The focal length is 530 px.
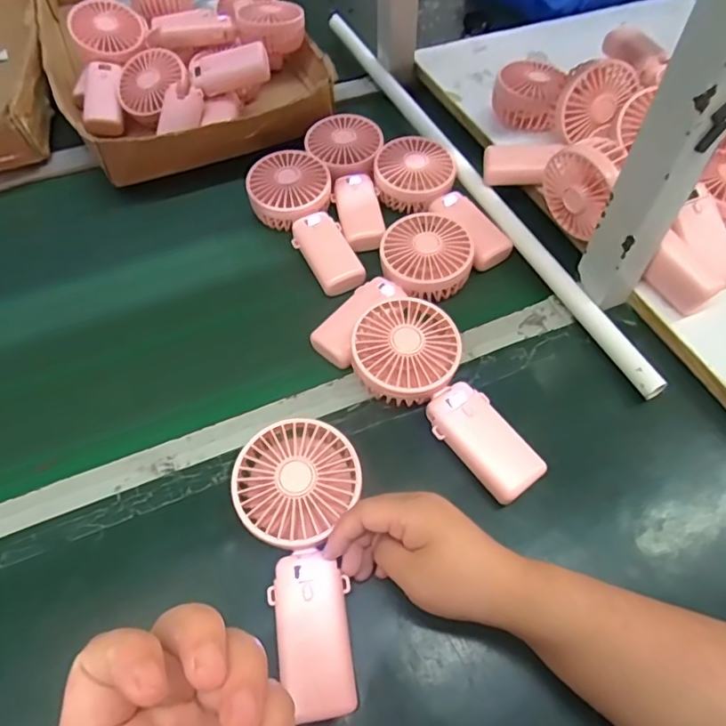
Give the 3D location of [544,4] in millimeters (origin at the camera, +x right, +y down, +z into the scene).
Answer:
(255, -502, 748)

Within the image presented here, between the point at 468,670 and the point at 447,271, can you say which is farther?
the point at 447,271

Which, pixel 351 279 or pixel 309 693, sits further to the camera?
pixel 351 279

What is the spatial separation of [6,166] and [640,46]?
2.302ft

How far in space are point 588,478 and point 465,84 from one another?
1.638 ft

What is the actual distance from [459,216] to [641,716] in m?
0.437

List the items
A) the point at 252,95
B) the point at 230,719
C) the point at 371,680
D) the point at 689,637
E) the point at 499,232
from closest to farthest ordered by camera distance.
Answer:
the point at 230,719, the point at 689,637, the point at 371,680, the point at 499,232, the point at 252,95

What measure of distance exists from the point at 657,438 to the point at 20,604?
1.593ft

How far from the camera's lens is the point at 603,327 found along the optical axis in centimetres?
46.2

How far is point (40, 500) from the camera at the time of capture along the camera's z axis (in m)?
0.412

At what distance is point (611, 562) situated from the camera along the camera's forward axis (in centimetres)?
38.1

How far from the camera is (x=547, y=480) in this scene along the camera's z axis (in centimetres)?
41.1

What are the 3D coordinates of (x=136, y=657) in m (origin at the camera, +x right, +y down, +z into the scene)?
(-0.070, 0.092, 0.166)

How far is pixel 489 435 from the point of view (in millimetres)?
396

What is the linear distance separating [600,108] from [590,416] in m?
0.322

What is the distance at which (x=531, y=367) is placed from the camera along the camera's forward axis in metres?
0.459

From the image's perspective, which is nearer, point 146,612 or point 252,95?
point 146,612

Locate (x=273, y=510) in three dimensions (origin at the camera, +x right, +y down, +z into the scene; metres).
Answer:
(-0.060, 0.099, 0.360)

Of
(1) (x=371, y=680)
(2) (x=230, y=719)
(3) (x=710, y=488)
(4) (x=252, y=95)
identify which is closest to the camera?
(2) (x=230, y=719)

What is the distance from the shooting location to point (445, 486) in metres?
0.412

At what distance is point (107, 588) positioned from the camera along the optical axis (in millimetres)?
367

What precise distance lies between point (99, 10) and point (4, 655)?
0.695 metres

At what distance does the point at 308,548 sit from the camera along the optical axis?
35.9cm
